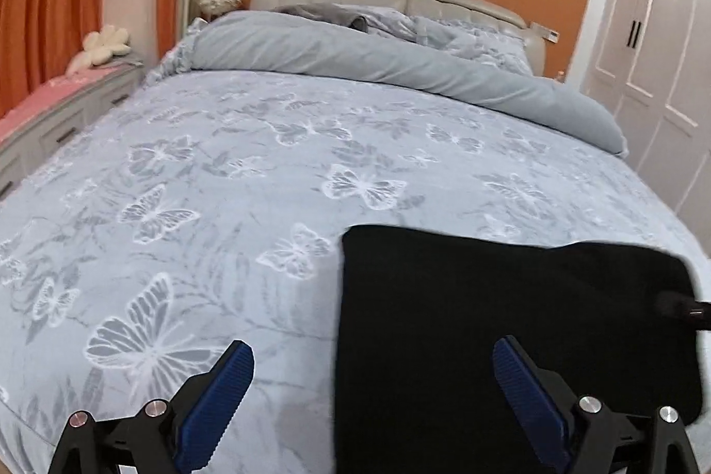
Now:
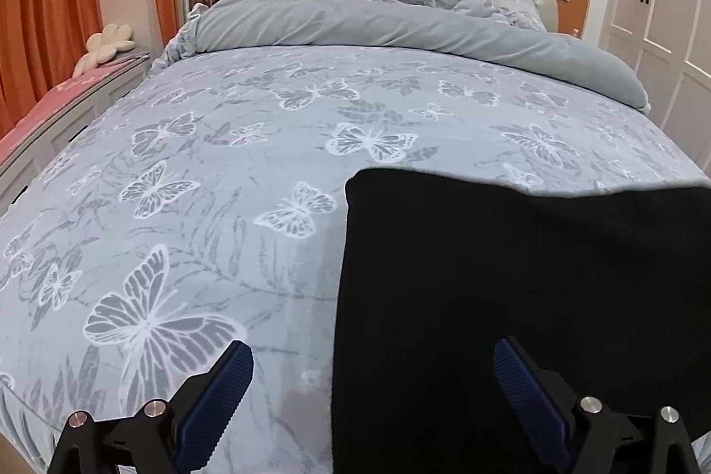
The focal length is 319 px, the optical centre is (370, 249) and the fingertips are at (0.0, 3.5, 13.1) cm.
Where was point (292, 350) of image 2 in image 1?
[296, 384]
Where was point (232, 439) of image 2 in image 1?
[244, 462]
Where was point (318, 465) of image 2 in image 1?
out of view
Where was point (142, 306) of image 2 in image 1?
[147, 333]
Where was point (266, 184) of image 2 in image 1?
[266, 223]
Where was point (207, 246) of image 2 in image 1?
[211, 280]
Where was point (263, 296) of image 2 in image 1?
[268, 333]
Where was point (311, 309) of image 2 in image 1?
[312, 347]
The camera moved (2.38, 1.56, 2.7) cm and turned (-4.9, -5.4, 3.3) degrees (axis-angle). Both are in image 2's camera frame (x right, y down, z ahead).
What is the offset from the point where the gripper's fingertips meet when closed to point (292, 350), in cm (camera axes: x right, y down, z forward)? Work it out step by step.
In image 1: (296, 384)
Lens distortion: small
Corrected for the turn = (296, 384) rotated by (4.9, 5.4, -3.3) degrees = (336, 354)
Parallax in x = 336 − 292 = 44 px
Pixels from centre = 336 − 370 = -34 px
Depth = (focal length × move right − pixels from centre × move ahead) / parallax = (319 × 2.38 − (-34) × 2.7) / 44 = (759.22 − (-91.8)) / 44 = 851.02 / 44 = 19.3 cm
Right of the camera ≈ -5.1 cm
Down from the camera ≈ 6.5 cm
Offset = (right, down, depth) − fingertips = (-5.1, 6.5, 19.3) − (0.0, 3.5, 13.1) = (-5.1, 3.0, 6.2) cm
Would closing now pinch that exact spot? no
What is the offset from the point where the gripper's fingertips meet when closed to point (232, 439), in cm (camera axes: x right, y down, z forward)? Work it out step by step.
In image 1: (244, 462)
Lens distortion: large, but it has little effect on this depth
Corrected for the turn = (244, 462) rotated by (4.9, 5.4, -3.3) degrees = (294, 425)
Parallax in x = 294 − 232 = 62 px
Pixels from centre = 294 − 370 = -76 px
Depth = (focal length × move right − pixels from centre × move ahead) / parallax = (319 × 2.38 − (-76) × 2.7) / 62 = (759.22 − (-205.2)) / 62 = 964.42 / 62 = 15.6 cm
Right of the camera ≈ -8.5 cm
Down from the camera ≈ 11.7 cm
Offset = (right, down, depth) − fingertips = (-8.5, 11.7, 15.6) − (0.0, 3.5, 13.1) = (-8.5, 8.2, 2.5) cm
Would closing now pinch that exact spot? no
